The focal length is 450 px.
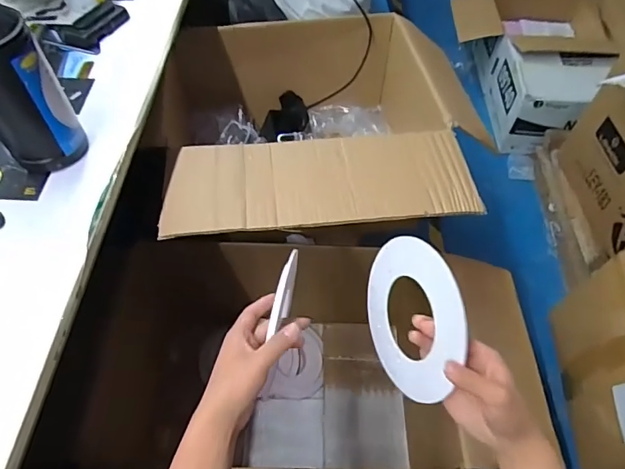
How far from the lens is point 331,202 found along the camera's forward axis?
2.295 feet

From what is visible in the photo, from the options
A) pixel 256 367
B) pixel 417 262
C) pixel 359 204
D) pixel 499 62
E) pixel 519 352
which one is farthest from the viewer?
pixel 499 62

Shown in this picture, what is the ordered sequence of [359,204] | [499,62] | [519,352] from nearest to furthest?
[359,204] < [519,352] < [499,62]

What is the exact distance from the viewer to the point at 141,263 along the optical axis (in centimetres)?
106.4

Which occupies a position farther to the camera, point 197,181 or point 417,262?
point 197,181

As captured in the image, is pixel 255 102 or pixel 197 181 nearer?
pixel 197 181

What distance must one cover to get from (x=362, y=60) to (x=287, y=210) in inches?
22.72

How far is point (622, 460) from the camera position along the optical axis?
0.829 meters

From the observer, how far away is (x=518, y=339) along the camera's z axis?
0.902m

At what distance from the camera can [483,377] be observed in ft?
1.535

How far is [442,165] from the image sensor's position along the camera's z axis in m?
0.738

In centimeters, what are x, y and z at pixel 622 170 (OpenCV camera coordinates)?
(83.1, -17.2, 121.7)

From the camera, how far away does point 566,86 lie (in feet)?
4.947

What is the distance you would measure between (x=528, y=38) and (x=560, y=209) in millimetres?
833

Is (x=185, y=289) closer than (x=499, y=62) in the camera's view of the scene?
Yes

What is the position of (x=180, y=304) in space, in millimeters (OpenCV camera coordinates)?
(-337, 179, 1154)

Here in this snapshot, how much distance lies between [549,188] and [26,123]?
145.2cm

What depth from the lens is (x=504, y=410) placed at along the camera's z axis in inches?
17.63

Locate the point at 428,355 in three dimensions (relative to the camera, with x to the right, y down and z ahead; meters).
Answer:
(0.135, 0.141, 0.528)

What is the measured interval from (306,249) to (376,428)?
489 mm

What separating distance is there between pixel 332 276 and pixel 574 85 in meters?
1.129

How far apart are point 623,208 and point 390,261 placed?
971 millimetres

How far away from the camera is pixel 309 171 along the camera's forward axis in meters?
0.753
